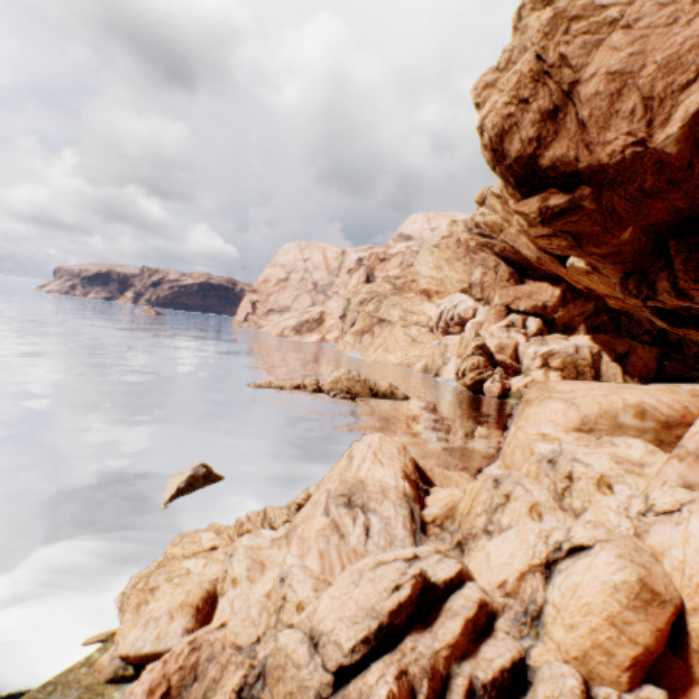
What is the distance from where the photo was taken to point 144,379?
46.6 meters

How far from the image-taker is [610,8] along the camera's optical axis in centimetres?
3332

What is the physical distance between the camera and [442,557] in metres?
8.91

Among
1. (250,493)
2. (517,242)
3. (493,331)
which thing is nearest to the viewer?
(250,493)

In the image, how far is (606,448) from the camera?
10.4 meters

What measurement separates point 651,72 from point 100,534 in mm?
37958

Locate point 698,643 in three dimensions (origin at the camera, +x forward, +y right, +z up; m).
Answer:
(7.07, 4.72, -3.98)

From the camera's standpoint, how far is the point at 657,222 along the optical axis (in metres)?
36.4

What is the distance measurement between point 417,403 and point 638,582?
151 feet

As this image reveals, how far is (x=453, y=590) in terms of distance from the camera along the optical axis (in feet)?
27.2

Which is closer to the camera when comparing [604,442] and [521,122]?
[604,442]

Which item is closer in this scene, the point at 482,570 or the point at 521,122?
the point at 482,570

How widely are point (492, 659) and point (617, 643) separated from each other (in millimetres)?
1683

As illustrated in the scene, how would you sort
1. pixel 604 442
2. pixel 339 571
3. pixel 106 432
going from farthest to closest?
pixel 106 432 → pixel 604 442 → pixel 339 571

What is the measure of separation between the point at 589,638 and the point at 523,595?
3.98 ft

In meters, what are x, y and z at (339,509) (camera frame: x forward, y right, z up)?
(10.54, -0.23, -3.33)

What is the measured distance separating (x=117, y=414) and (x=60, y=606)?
70.7 feet

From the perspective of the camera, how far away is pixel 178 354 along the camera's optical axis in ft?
218

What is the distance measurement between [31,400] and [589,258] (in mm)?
46289

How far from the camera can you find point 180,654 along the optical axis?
9245 millimetres

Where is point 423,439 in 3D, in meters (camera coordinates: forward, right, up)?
(37.97, 5.49, -6.70)

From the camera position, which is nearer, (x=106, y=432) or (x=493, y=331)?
(x=106, y=432)

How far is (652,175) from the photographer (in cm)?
3191
